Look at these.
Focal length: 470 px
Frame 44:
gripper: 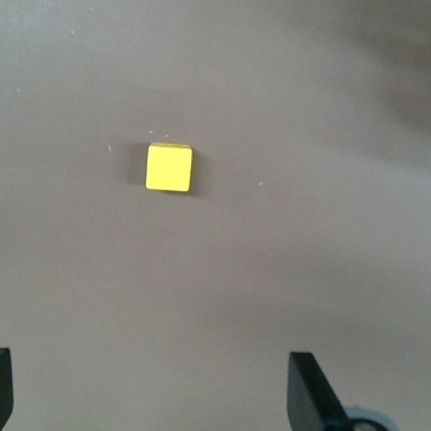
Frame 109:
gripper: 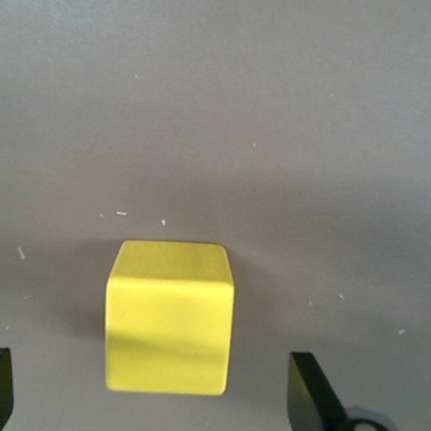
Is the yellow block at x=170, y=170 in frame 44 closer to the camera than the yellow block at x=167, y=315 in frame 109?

no

